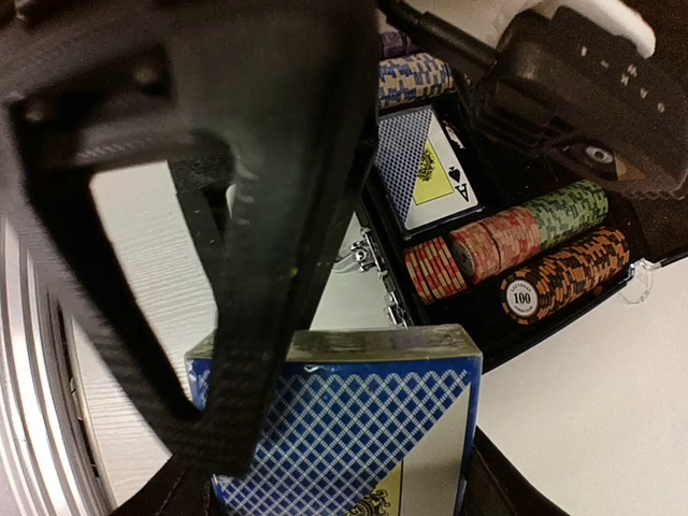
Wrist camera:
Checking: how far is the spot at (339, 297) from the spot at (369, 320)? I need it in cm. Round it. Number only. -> 3
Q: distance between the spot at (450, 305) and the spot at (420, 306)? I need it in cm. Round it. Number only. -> 3
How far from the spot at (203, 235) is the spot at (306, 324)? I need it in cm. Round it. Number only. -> 4
